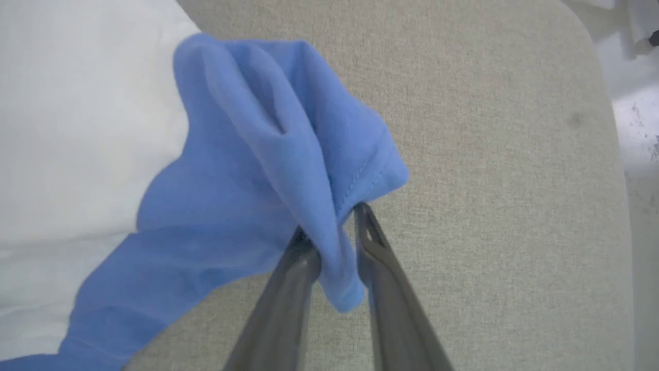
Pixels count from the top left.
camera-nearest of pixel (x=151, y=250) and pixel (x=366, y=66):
pixel (x=151, y=250)
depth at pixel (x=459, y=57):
20 cm
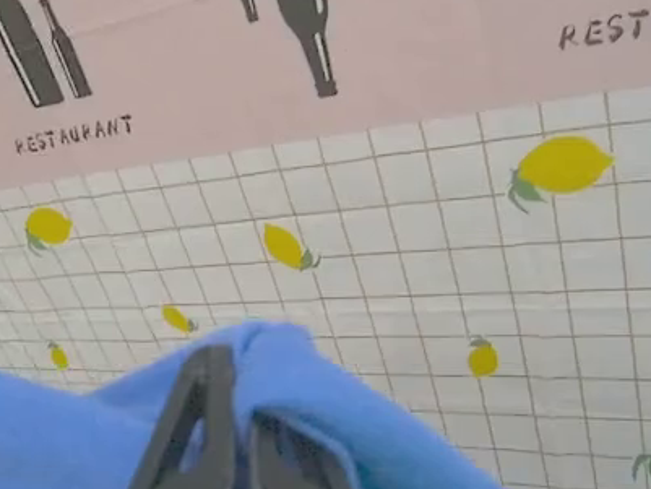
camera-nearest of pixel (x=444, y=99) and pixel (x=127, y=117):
pixel (x=444, y=99)
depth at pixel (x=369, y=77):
73 cm
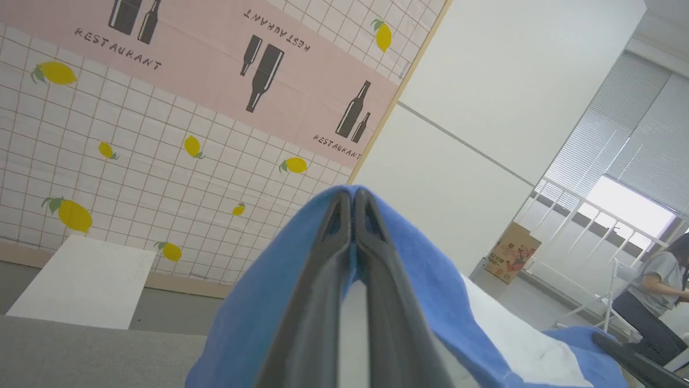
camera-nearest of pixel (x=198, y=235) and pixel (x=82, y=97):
pixel (x=82, y=97)
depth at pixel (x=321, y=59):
76 cm
